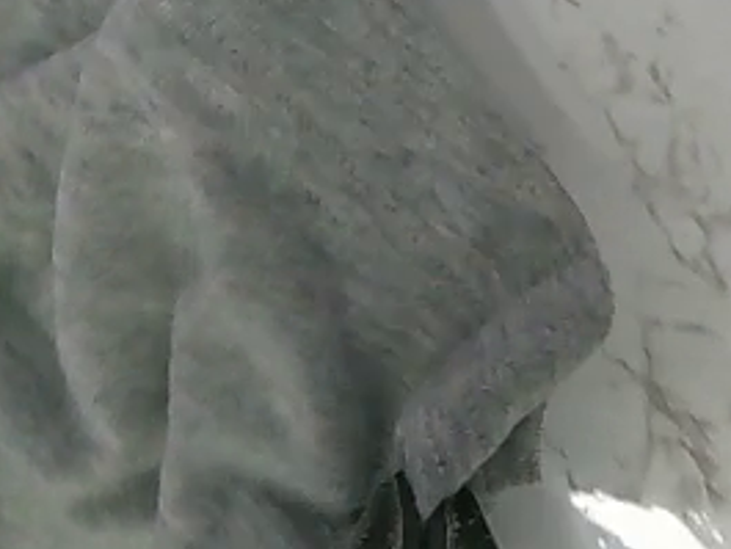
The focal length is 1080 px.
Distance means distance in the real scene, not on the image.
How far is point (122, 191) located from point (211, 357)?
0.089ft

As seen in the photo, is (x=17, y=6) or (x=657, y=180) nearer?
(x=657, y=180)

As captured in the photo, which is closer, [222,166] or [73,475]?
[222,166]

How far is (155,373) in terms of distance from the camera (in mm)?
169

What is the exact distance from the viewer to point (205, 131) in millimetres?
153

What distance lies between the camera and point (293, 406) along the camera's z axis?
0.502 ft

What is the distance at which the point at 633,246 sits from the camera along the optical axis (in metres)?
0.145

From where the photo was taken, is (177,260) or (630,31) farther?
(177,260)

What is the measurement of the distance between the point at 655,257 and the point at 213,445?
69mm

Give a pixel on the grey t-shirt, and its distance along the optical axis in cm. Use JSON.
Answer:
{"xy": [199, 249], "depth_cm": 15.8}

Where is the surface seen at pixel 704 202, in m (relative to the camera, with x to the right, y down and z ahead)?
(0.045, -0.009, 0.140)

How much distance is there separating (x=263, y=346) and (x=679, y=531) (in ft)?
0.216

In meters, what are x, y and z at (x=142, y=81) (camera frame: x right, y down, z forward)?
(-0.031, -0.027, 0.155)

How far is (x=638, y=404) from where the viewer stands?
0.150 meters

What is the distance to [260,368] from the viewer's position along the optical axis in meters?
0.155

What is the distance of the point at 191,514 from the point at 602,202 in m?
0.076

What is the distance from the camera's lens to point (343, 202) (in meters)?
0.150

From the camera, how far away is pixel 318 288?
0.152 m
